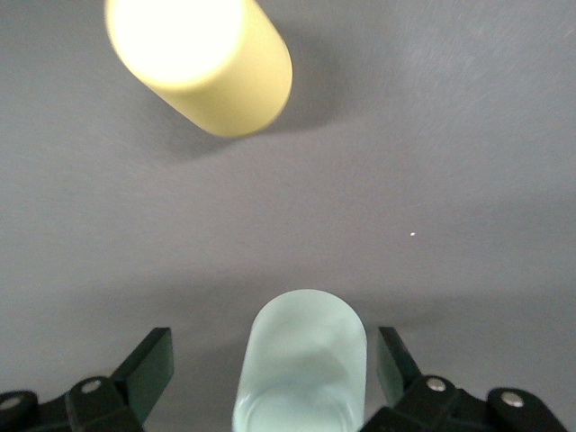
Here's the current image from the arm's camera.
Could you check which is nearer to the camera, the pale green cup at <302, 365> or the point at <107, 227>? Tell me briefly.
The pale green cup at <302, 365> is closest.
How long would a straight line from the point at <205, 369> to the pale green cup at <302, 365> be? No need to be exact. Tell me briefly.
About 5 in, straight-line.
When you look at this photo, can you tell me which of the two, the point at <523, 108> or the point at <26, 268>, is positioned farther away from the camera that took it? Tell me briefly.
Probably the point at <26, 268>.
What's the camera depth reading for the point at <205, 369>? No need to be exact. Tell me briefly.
Close to 9 in.
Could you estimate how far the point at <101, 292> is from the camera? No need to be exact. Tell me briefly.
Roughly 9 in from the viewpoint.
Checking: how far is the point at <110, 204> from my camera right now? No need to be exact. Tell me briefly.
9 in, roughly.
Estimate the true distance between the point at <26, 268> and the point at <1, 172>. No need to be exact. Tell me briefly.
Looks like 3 in.
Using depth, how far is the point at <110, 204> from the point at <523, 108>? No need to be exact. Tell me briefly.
~10 in
